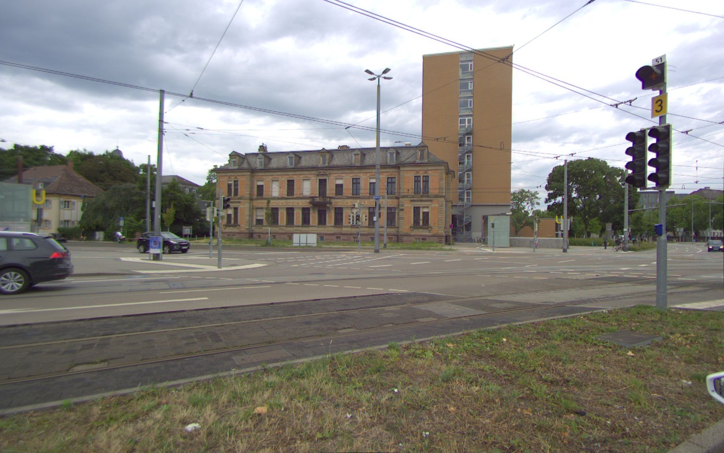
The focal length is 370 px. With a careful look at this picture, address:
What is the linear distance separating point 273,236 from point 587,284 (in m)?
49.6

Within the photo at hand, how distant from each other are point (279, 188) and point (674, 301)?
53.1 m

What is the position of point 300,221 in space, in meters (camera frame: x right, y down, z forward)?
(-9.81, -1.06, 56.35)

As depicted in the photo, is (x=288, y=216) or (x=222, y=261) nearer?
(x=222, y=261)

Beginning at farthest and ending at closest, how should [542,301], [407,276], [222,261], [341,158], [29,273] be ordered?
[341,158] → [222,261] → [407,276] → [29,273] → [542,301]

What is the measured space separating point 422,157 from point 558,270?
36.7 m

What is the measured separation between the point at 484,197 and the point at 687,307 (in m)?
70.8

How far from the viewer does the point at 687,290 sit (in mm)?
10614

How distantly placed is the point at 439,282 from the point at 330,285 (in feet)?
10.8

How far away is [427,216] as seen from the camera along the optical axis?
5089 cm

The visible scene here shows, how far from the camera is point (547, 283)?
1149cm

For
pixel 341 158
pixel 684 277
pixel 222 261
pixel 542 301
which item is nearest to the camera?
pixel 542 301

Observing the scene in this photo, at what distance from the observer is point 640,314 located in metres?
6.56

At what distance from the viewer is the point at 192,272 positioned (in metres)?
13.8

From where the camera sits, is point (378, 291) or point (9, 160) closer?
point (378, 291)

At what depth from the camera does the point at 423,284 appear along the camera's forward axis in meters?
10.9

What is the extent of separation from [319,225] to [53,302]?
158 feet

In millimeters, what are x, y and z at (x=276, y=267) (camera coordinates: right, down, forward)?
(-3786, 1594, 15975)

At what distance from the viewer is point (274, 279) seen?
39.1 feet

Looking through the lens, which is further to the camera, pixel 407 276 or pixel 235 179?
pixel 235 179

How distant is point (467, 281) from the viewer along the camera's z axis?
38.1ft

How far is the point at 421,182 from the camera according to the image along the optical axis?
168ft

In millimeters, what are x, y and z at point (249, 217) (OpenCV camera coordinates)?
(-18007, -1737, 58062)
